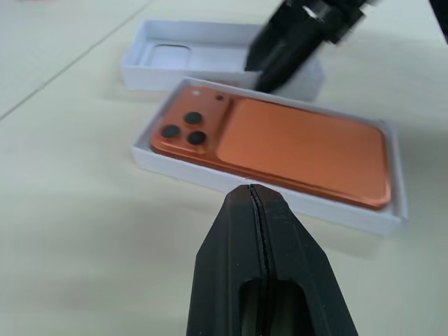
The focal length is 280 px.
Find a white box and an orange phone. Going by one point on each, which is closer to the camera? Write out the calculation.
White box: at (344, 213), depth ≈ 17.0 cm
Orange phone: at (194, 124), depth ≈ 19.6 cm
Comparison: 17.0 < 19.6
Closer to the camera: white box
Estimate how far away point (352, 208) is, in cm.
16.5
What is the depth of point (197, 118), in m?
0.200
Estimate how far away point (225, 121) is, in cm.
20.1
